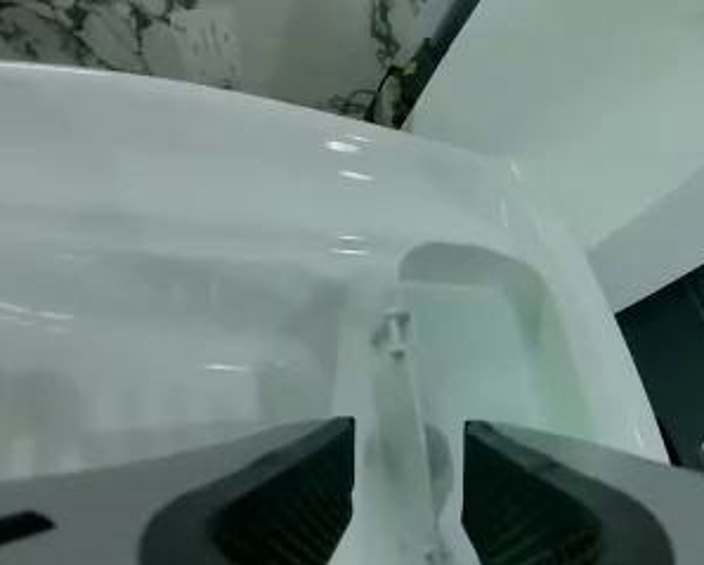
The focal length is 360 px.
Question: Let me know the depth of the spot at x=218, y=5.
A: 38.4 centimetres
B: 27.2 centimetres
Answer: B

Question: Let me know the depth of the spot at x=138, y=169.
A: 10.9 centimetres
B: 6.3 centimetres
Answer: A

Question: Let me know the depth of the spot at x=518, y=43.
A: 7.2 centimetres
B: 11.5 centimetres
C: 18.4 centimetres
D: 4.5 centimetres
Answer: C

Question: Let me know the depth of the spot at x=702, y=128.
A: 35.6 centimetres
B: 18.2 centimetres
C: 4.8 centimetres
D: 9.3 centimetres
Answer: D

